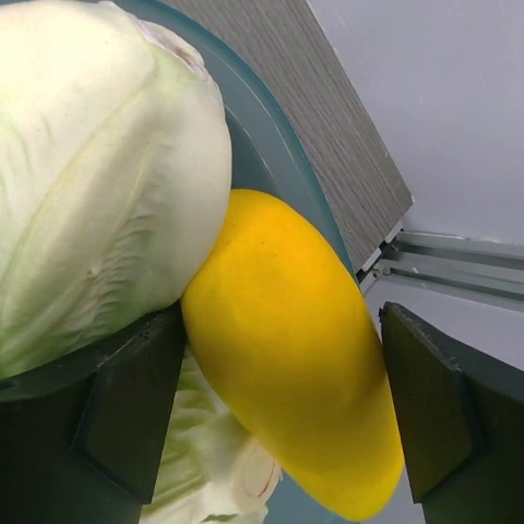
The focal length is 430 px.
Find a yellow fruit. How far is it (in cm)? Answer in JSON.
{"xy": [287, 338], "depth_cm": 11.6}
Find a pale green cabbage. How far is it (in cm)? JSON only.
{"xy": [58, 186], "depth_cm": 8.7}
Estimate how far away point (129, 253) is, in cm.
10.5
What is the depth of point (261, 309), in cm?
11.5
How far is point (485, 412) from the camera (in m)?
0.07
